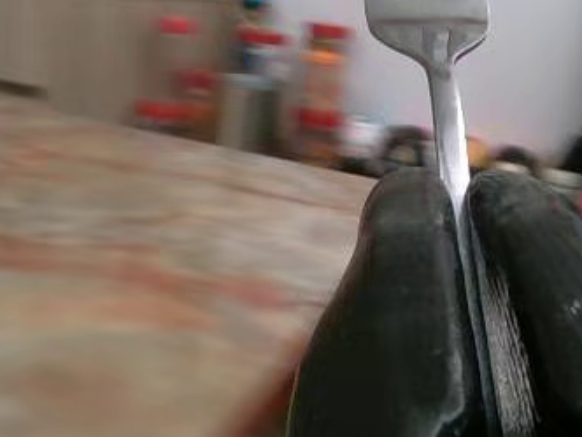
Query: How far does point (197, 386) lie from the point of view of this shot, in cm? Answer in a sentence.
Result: The depth of point (197, 386) is 41.9 centimetres.
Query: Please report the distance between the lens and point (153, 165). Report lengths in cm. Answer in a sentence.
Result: Point (153, 165) appears at a camera distance of 89.2 centimetres.
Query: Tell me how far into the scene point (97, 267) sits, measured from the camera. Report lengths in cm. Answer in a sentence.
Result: The depth of point (97, 267) is 54.6 centimetres.
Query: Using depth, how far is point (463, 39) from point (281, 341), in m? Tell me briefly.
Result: Straight-line distance, point (463, 39) to point (281, 341): 0.378 metres.
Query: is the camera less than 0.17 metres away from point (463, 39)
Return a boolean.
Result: true
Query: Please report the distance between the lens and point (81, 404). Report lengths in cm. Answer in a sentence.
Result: Measured from the camera, point (81, 404) is 39.2 centimetres away.
